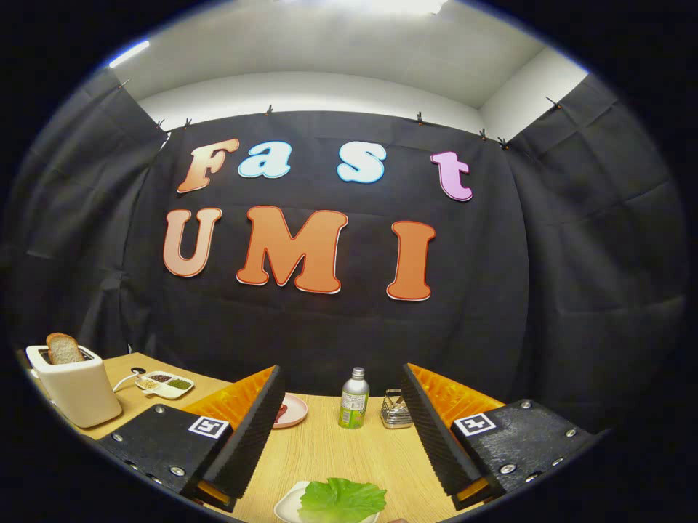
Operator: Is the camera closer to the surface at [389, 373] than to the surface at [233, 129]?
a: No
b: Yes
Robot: b
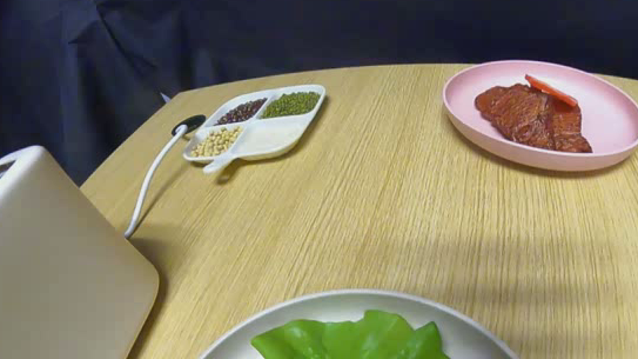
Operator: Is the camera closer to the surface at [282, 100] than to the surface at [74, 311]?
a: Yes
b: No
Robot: b
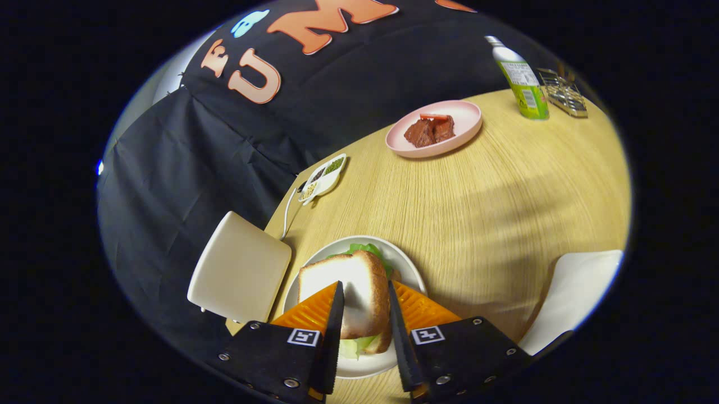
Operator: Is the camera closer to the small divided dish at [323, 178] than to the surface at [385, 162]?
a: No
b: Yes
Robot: a
